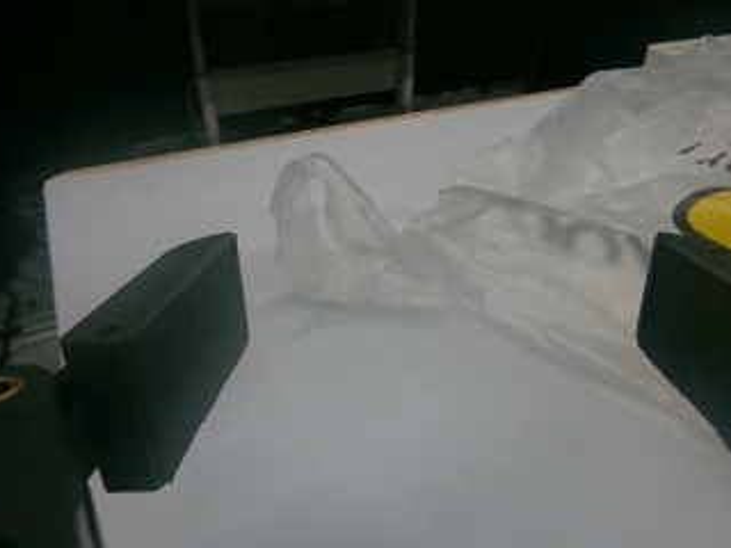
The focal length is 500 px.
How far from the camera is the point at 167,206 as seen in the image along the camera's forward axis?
0.345 metres

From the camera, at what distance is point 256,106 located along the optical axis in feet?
5.706

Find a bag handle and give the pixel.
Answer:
(320, 215)

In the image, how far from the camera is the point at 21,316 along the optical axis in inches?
49.57

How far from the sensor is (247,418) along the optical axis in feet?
0.676

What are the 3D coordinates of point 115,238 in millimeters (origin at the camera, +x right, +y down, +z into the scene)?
(-150, -21, 312)

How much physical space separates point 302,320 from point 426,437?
90 millimetres

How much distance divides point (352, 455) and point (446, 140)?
1.088 feet

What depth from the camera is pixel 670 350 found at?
90 millimetres

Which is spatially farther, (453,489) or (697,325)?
(453,489)

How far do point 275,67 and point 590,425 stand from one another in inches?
67.91

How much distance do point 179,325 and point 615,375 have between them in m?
0.206

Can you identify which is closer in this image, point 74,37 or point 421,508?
point 421,508

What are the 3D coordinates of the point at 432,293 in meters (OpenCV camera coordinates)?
(0.038, 0.011, 0.271)

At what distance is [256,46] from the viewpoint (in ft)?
5.890

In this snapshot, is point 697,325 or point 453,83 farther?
point 453,83

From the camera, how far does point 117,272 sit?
286 millimetres

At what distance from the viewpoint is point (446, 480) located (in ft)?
0.598
